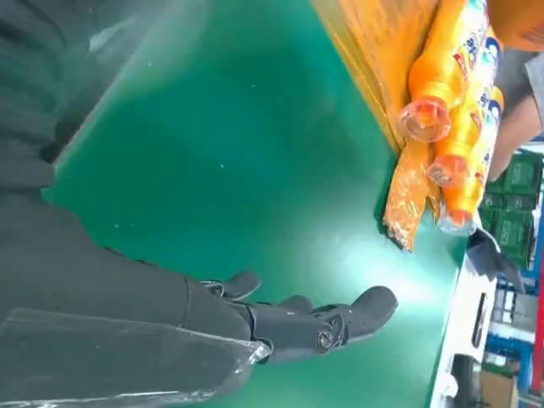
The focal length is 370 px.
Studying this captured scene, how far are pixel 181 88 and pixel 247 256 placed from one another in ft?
0.438

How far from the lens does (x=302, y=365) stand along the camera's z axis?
0.366 m

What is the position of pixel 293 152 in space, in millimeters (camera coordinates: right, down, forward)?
(20, -46, 327)

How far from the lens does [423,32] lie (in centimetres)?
51.1

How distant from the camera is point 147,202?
227 millimetres

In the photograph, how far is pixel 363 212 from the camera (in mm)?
438

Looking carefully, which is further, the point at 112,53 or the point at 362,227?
the point at 362,227

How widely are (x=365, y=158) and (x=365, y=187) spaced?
3.5 centimetres

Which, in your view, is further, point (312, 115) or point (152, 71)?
point (312, 115)

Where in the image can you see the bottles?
(454,127)

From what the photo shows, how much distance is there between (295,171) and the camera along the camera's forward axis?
331 mm

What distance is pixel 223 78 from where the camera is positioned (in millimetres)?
262

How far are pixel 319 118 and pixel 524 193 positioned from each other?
106.22 inches

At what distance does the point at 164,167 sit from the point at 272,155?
0.331ft

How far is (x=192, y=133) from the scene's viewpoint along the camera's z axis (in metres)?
0.247

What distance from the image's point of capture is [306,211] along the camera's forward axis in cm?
35.0

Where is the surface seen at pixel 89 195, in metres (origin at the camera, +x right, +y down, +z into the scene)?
(-0.095, -0.005, 0.202)

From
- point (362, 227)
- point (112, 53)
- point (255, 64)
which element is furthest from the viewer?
point (362, 227)
